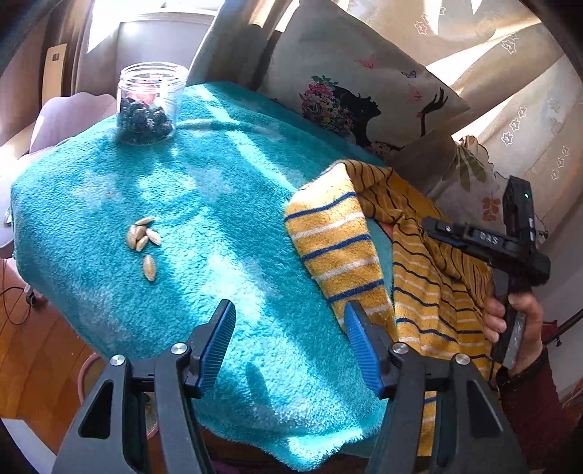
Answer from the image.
> Point to a turquoise blanket.
column 204, row 204
> From the camera, how far is pixel column 331, row 98? [centimetres]
35.4 cm or so.
